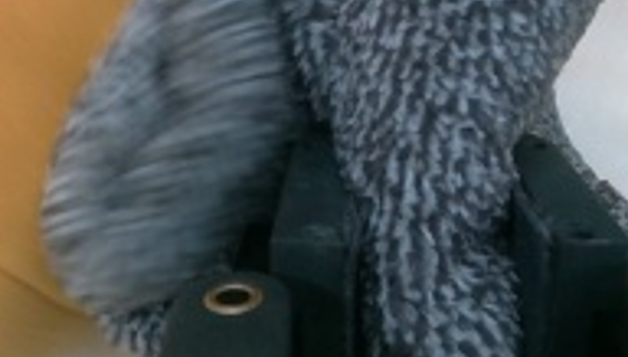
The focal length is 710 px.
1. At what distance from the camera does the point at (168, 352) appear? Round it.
6 cm
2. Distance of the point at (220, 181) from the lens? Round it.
9 cm
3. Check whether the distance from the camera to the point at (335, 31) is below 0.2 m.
yes
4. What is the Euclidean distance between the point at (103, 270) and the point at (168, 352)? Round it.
3 cm
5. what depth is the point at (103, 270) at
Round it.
9 cm
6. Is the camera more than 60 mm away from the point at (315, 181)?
yes
